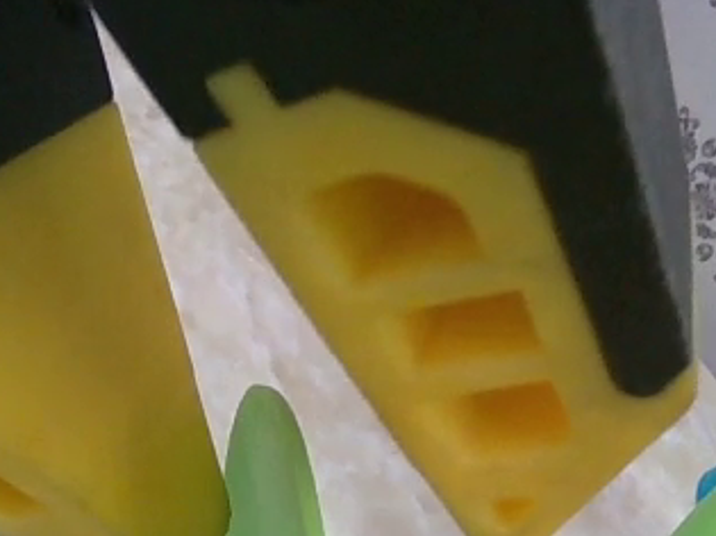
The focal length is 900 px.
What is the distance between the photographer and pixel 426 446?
7.8 cm

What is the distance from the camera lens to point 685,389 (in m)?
0.069

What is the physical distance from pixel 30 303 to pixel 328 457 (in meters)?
0.327

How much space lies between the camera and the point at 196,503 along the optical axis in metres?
0.115

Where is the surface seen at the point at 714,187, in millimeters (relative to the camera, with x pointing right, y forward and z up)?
(281, 723, 63)

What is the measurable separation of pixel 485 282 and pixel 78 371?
60 millimetres

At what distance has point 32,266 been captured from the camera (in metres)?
0.102

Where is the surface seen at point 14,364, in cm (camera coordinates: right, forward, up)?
(-3.8, 9.5, -1.1)

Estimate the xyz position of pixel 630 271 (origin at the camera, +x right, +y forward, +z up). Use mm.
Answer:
(18, 59, 0)

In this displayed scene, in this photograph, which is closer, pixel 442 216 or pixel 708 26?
pixel 442 216

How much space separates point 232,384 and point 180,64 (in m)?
0.367

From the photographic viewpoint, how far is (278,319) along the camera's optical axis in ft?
1.501

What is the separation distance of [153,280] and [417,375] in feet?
0.191

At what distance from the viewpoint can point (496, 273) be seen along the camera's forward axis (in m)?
0.061

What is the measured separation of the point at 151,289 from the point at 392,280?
0.205ft

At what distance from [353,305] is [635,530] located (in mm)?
499

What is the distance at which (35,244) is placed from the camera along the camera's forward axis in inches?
4.04

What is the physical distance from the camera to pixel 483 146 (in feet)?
0.175

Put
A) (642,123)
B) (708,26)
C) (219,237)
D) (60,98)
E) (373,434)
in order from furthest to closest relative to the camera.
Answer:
(708,26), (219,237), (373,434), (60,98), (642,123)

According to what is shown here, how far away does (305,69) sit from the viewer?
0.169ft

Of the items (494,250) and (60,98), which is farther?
(60,98)

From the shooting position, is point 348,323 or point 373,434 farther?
point 373,434

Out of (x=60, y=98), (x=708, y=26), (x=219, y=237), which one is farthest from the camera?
(x=708, y=26)
